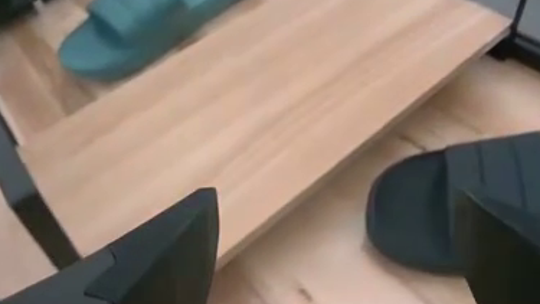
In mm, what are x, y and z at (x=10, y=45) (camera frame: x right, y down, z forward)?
(-310, -128, 566)

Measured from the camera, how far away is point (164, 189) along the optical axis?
34.5cm

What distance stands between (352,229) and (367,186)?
0.041m

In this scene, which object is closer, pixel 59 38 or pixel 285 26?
pixel 285 26

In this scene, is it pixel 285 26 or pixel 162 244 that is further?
pixel 285 26

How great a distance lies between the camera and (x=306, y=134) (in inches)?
14.07

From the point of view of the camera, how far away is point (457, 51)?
390 mm

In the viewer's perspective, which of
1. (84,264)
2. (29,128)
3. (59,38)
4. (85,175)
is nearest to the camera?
(84,264)

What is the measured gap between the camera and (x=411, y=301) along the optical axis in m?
0.312

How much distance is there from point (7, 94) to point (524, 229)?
1.776ft

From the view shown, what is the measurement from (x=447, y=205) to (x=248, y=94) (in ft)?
0.592

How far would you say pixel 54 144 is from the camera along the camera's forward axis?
38.9 cm

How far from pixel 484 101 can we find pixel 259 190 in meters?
0.226

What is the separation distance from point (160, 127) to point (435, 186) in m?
0.217

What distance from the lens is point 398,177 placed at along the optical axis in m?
0.344

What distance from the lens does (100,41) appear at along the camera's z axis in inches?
19.61

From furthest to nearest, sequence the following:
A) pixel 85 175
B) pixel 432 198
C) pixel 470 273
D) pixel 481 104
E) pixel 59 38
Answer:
1. pixel 59 38
2. pixel 481 104
3. pixel 85 175
4. pixel 432 198
5. pixel 470 273

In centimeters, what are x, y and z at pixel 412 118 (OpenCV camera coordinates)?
(12.7, -3.0, 40.9)

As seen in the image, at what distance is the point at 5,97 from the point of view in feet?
1.663

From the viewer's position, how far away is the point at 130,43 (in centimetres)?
48.2

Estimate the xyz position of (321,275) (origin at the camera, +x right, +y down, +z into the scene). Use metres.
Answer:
(0.037, 0.087, 0.333)

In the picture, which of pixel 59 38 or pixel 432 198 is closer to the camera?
pixel 432 198

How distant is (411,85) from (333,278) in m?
0.164
